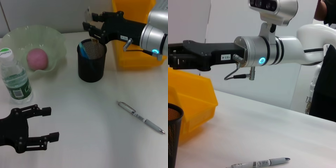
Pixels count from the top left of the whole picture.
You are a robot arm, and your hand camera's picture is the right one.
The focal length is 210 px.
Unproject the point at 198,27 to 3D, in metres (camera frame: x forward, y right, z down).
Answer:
(0.793, -0.197, -0.209)

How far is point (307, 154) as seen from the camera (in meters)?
0.508

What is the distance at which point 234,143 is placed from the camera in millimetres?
492

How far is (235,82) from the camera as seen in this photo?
87.3 centimetres

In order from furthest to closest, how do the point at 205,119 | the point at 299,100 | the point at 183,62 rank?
the point at 299,100 → the point at 205,119 → the point at 183,62

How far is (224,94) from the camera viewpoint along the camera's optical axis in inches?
33.12

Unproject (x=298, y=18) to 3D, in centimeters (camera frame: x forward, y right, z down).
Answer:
(79.1, 17.0, -24.2)

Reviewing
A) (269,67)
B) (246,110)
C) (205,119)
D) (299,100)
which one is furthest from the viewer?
(299,100)

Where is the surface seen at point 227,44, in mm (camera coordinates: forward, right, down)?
(384, -44, -70)

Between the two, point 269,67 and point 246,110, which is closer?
point 246,110

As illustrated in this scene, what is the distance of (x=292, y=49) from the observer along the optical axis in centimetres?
44.0

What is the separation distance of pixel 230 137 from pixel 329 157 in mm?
245

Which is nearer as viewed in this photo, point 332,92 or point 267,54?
point 267,54

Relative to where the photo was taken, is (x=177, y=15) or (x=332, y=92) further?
(x=332, y=92)

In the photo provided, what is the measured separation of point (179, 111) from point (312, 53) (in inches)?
11.73

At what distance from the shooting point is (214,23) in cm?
84.2

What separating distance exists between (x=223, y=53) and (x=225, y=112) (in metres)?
0.335

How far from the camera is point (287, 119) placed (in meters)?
0.714

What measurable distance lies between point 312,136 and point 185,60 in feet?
1.440

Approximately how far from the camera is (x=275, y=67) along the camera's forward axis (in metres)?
0.833

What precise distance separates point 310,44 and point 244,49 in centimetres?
16.0

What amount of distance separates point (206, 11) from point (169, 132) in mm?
614

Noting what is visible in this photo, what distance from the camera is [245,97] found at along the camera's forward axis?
880 millimetres
